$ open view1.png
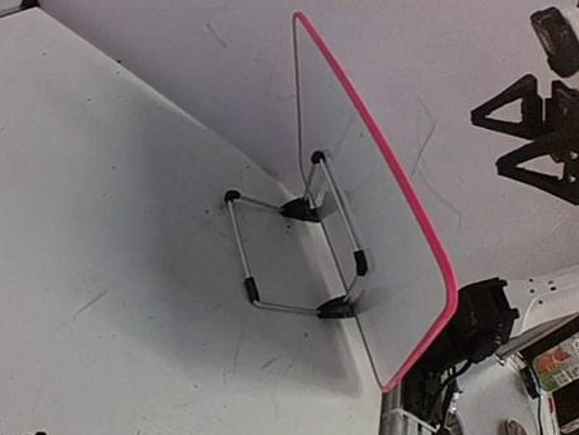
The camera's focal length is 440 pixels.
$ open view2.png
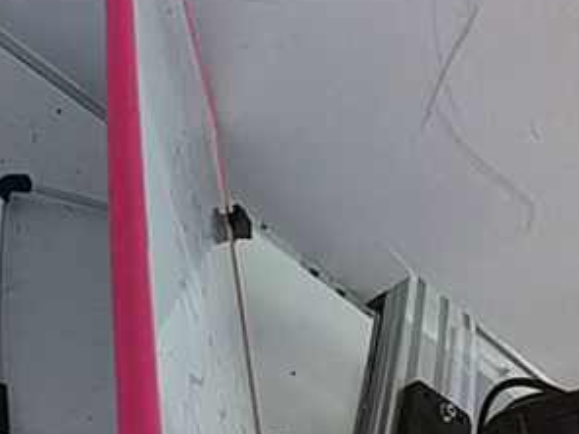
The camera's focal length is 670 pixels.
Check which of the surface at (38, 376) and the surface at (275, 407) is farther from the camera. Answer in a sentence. When the surface at (38, 376) and the surface at (275, 407) are compared by camera distance, the farther is the surface at (275, 407).
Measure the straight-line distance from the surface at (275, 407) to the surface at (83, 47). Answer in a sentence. The 3D distance between the surface at (275, 407) and the surface at (83, 47) comes to 275 mm.
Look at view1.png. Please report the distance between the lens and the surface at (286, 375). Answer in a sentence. The z-distance from the camera to the surface at (286, 375) is 428 mm.
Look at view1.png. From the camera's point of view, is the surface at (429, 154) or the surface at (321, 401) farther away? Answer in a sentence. Of the pair the surface at (321, 401) and the surface at (429, 154), the one farther out is the surface at (429, 154).
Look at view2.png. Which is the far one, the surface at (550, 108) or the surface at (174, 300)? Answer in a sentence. As for the surface at (550, 108) and the surface at (174, 300), the farther away is the surface at (550, 108).
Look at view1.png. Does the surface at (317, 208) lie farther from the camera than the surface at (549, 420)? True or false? False.
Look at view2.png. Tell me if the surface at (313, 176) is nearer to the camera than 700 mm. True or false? True.
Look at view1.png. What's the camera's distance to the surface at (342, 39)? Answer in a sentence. Measured from the camera, the surface at (342, 39) is 558 mm away.
